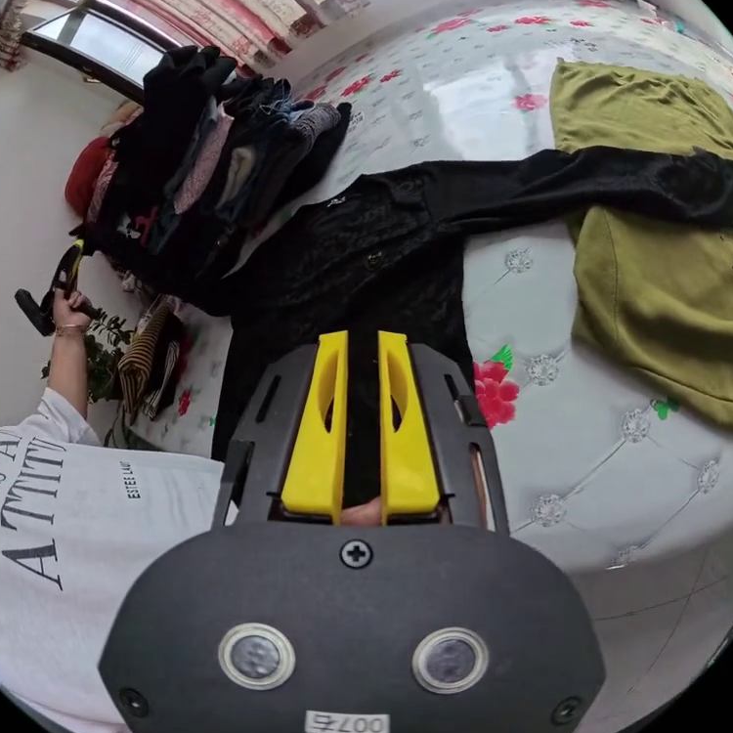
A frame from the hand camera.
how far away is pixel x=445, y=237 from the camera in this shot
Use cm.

35.7 centimetres

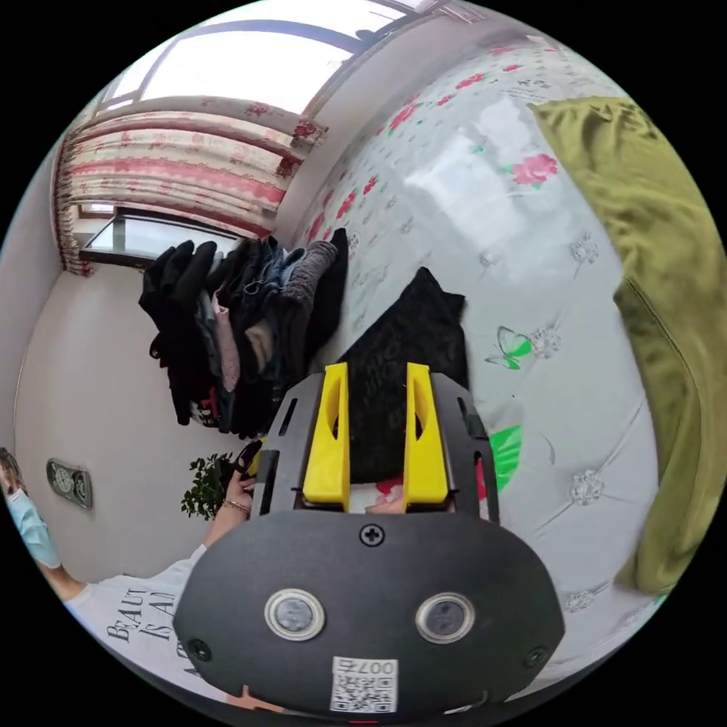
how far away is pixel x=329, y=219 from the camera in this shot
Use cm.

92.5 centimetres

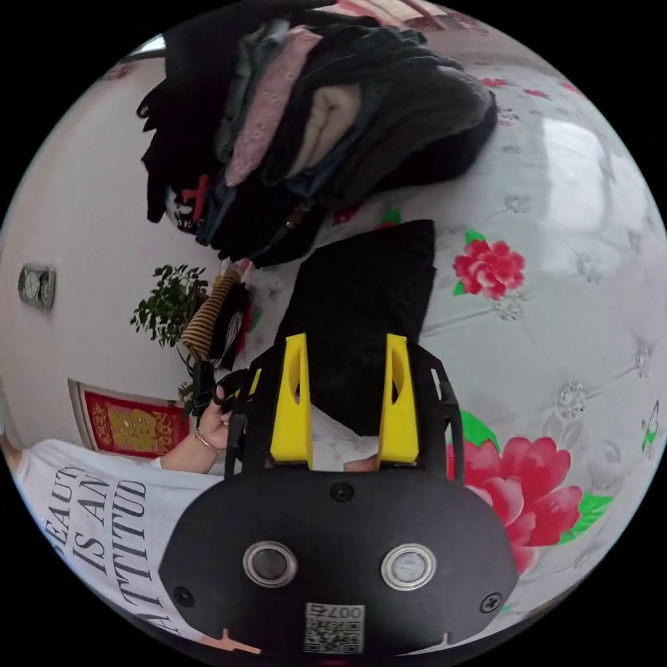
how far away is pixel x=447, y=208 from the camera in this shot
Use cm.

22.1 centimetres

